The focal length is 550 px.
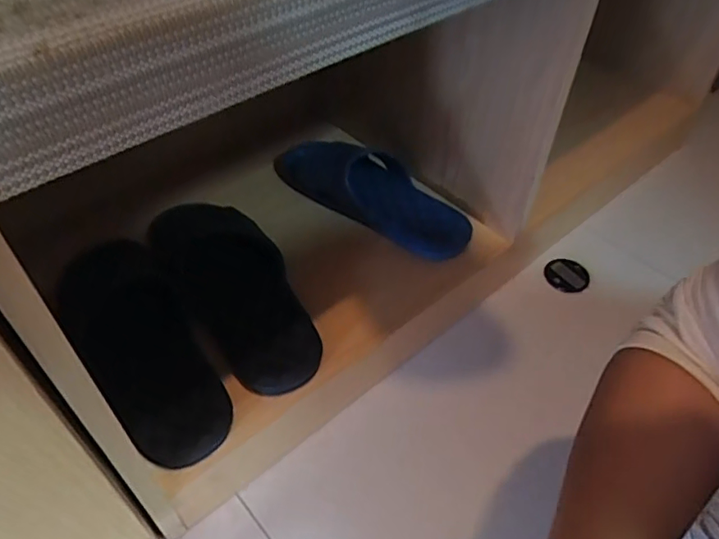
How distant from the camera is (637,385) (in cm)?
28.7

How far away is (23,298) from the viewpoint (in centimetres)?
26.1

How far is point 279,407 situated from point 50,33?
15.15 inches

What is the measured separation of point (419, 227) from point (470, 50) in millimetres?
210

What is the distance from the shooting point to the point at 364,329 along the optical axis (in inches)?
23.50

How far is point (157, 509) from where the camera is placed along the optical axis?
463 millimetres

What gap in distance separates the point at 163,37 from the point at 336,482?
45.7 cm

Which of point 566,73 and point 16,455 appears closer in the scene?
point 16,455

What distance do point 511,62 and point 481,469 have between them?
1.466 ft

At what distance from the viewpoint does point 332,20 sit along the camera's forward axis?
0.28 m

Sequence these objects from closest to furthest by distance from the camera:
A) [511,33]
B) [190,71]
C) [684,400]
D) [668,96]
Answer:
[190,71]
[684,400]
[511,33]
[668,96]

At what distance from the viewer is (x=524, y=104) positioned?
0.62m

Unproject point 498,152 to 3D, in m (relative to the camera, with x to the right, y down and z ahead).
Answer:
(0.170, -0.143, 0.678)

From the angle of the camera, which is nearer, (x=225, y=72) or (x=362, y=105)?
(x=225, y=72)

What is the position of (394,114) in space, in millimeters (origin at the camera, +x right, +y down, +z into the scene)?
(45, -200, 714)

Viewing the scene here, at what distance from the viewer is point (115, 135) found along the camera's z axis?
244 mm

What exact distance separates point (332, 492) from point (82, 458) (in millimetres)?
278

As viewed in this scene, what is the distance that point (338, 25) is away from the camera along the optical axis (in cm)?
28.8

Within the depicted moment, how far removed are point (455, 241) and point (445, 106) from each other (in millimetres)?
170

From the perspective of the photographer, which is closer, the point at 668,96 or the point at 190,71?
the point at 190,71

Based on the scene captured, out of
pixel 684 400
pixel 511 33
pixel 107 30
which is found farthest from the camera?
pixel 511 33

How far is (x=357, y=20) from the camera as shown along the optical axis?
29.4 centimetres

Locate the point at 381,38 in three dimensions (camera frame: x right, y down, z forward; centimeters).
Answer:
(1.2, -13.3, 31.8)
